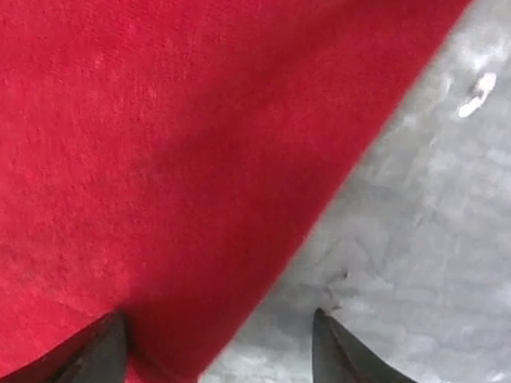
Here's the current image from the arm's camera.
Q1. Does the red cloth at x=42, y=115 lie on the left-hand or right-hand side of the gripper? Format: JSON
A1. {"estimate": "left"}

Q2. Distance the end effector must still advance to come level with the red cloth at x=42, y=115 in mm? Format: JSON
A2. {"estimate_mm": 18}

